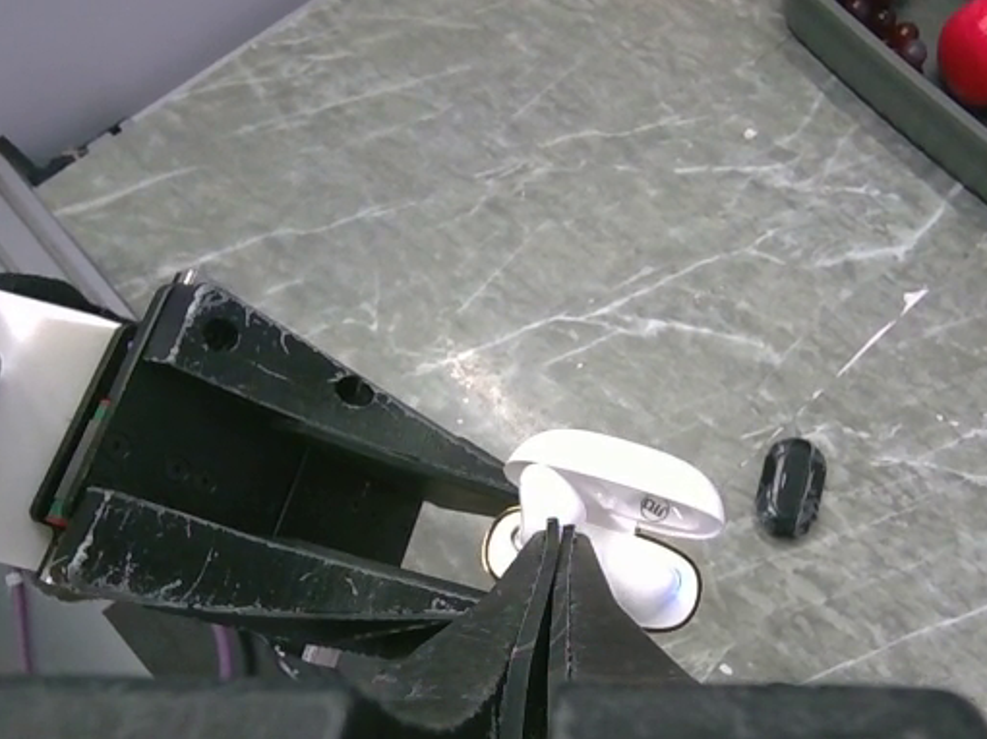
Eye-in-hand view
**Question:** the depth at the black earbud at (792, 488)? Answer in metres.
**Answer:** That's 0.478 metres.

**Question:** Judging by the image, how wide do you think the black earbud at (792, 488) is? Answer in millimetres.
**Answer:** Around 39 millimetres, I'd say.

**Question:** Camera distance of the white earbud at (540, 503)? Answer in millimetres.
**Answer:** Looks like 169 millimetres.

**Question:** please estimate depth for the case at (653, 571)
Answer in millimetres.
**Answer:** Depth: 180 millimetres.

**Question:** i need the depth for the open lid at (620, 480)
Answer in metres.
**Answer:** Depth: 0.172 metres.

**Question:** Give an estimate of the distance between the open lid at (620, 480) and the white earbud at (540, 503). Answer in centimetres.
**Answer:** I'd say 1.9 centimetres.

